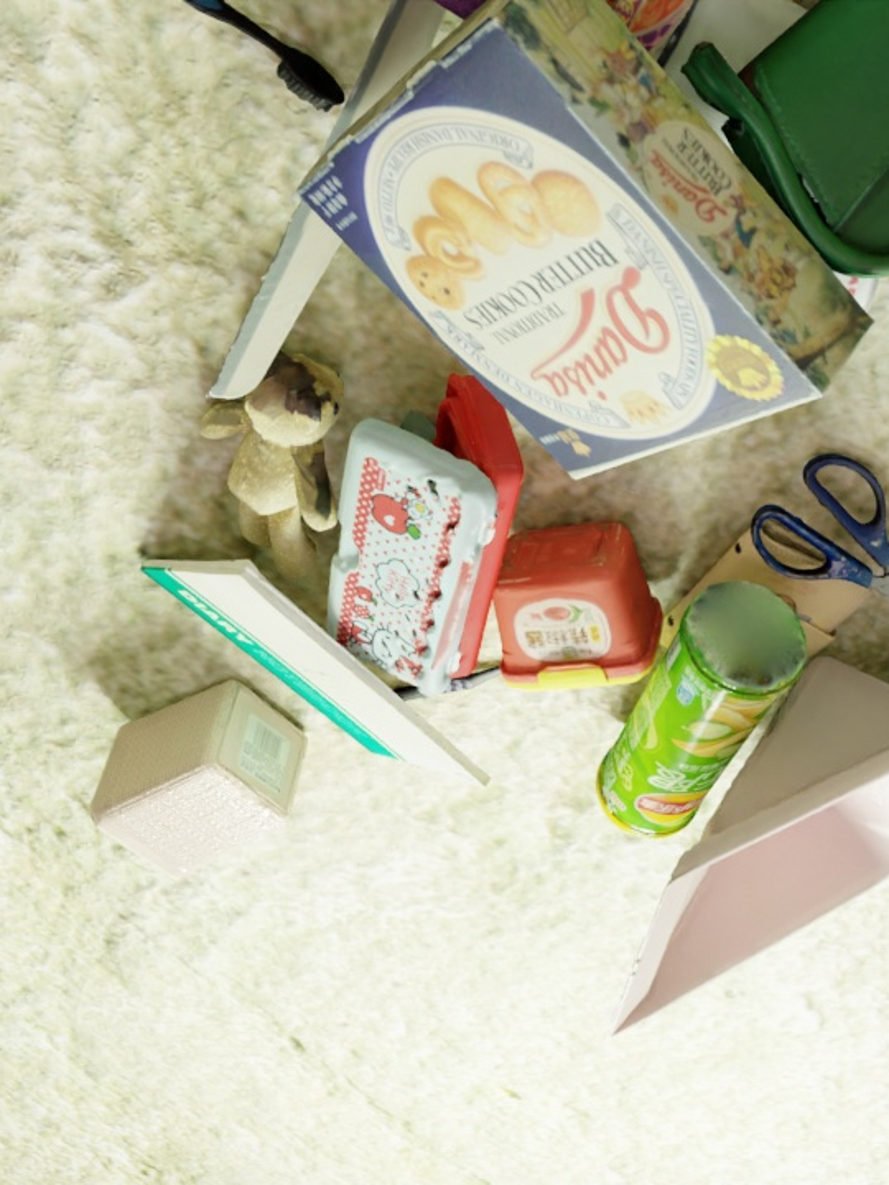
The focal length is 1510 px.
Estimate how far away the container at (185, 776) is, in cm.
102.4
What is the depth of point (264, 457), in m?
0.797
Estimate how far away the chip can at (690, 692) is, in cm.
89.8
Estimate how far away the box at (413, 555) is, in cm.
81.0
